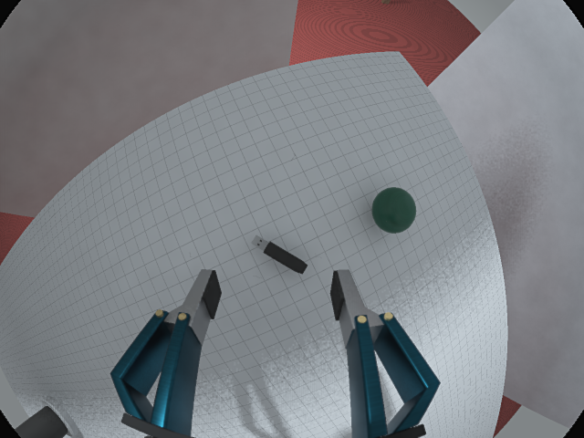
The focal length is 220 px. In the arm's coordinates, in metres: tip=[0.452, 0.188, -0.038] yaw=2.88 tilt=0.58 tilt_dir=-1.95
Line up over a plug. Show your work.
Plug: pixel (280, 255)
Spot straight below the gripper: (273, 275)
Offset right in the picture ≈ 0.005 m
Offset up in the picture ≈ 0.018 m
Picture right, in the arm's axes = (cos(yaw), sin(yaw)) = (cos(2.88), sin(2.88)) = (-0.966, 0.259)
Picture up, in the arm's axes = (-sin(yaw), cos(yaw)) = (-0.259, -0.966)
Move = offset right × picture right + offset up × picture up = 0.005 × (-0.966, 0.259) + 0.018 × (-0.259, -0.966) = (-0.009, -0.016) m
Target = tip + move = (0.452, 0.188) + (-0.009, -0.016) = (0.443, 0.172) m
Length of the move = √((-0.009)² + (-0.016)²) = 0.018 m
Lined up before moving (within 0.02 m)? 0.018 < 0.02, so yes
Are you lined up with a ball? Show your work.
Ball: pixel (393, 210)
Spot straight below the gripper: (273, 275)
Offset right in the picture ≈ 0.090 m
Offset up in the picture ≈ 0.050 m
Picture right, in the arm's axes = (cos(yaw), sin(yaw)) = (cos(2.88), sin(2.88)) = (-0.966, 0.259)
Picture up, in the arm's axes = (-sin(yaw), cos(yaw)) = (-0.259, -0.966)
Move = offset right × picture right + offset up × picture up = 0.090 × (-0.966, 0.259) + 0.050 × (-0.259, -0.966) = (-0.100, -0.025) m
Target = tip + move = (0.452, 0.188) + (-0.100, -0.025) = (0.352, 0.163) m
Length of the move = √((-0.100)² + (-0.025)²) = 0.103 m
Lined up (within 0.02 m)? 0.103 ≥ 0.02, so no
